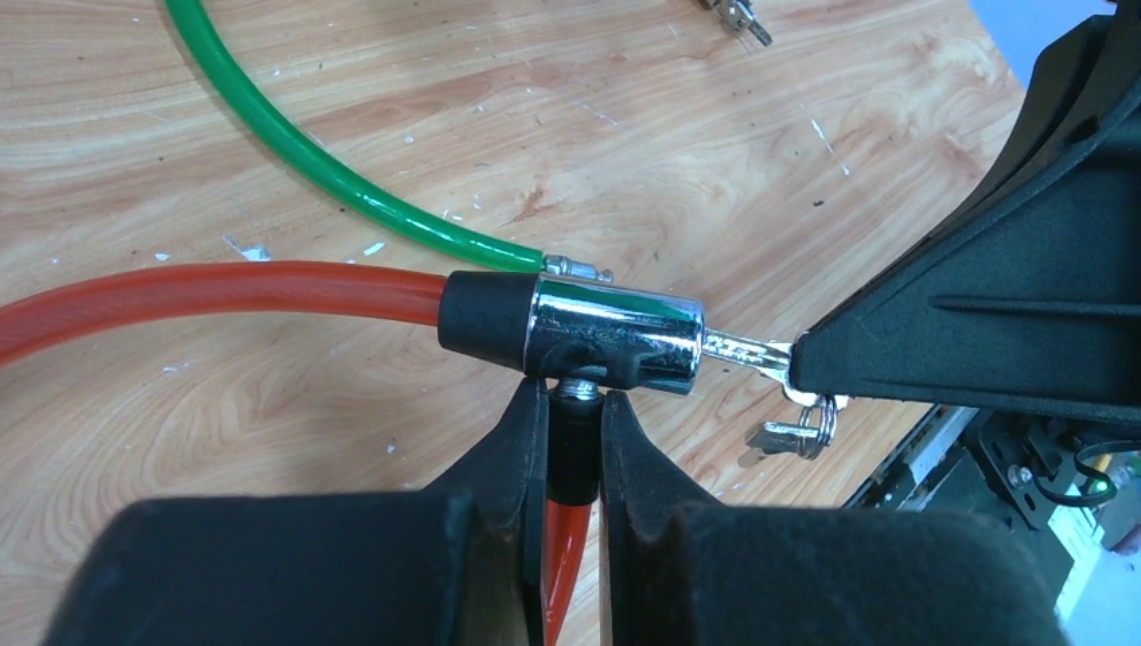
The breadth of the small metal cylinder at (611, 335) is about 2 cm.
